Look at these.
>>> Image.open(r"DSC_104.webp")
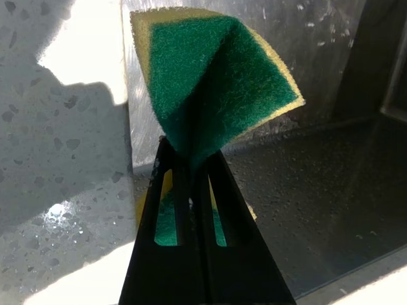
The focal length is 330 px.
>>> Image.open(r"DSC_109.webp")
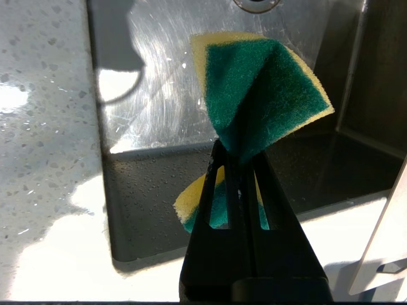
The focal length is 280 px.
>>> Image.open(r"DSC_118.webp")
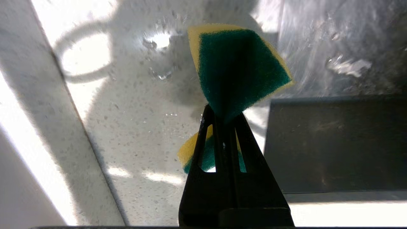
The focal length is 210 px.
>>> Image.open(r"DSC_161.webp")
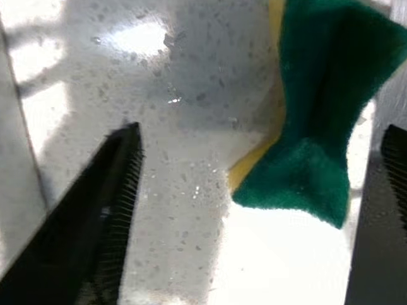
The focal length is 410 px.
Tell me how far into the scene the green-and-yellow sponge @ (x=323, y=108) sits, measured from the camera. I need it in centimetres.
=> approx. 16.7 centimeters
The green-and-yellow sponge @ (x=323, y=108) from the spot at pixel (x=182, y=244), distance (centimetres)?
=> approx. 10.1 centimeters
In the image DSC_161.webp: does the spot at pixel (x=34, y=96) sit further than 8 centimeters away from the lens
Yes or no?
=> yes
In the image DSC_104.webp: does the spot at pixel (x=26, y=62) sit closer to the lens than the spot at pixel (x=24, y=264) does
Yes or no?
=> yes
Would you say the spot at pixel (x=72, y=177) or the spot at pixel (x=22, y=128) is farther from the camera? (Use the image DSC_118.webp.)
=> the spot at pixel (x=72, y=177)
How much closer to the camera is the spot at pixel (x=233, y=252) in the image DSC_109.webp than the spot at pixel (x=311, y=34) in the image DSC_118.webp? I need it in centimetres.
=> 26.2 centimeters
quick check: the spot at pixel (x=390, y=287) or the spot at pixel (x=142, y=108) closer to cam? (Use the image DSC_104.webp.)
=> the spot at pixel (x=390, y=287)
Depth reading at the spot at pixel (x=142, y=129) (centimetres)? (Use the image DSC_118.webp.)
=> approx. 17.8 centimeters
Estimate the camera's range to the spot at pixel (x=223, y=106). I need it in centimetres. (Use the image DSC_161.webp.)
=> approx. 18.0 centimeters
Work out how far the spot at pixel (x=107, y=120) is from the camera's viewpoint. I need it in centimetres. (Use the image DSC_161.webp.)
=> approx. 18.6 centimeters
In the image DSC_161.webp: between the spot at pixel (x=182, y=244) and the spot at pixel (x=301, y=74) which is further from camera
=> the spot at pixel (x=182, y=244)
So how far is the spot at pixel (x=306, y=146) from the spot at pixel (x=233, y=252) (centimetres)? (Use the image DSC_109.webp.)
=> approx. 44.5 centimeters
